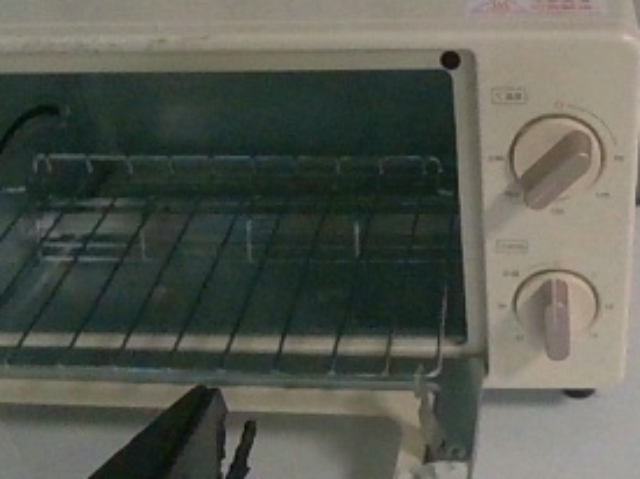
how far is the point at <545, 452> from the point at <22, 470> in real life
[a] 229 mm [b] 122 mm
a
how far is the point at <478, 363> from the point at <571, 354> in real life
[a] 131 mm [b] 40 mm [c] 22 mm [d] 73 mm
b
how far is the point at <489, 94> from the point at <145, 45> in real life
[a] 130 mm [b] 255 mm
a
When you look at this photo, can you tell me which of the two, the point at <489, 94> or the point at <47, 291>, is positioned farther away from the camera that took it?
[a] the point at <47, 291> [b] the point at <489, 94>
a
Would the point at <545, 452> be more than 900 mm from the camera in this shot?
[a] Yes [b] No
b
